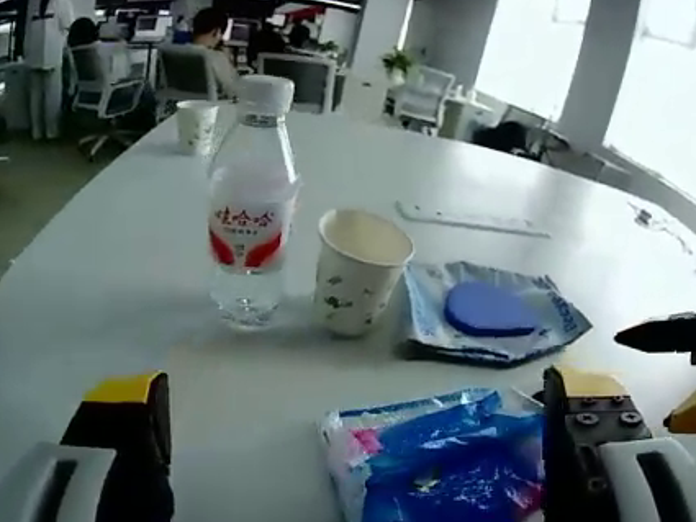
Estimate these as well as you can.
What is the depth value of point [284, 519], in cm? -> 14 cm
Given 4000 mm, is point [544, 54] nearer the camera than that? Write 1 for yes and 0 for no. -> 1
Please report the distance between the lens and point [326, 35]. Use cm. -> 515 cm
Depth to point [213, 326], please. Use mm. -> 244 mm
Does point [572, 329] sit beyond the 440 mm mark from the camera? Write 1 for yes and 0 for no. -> 0
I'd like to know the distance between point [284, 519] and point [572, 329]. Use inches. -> 12 in
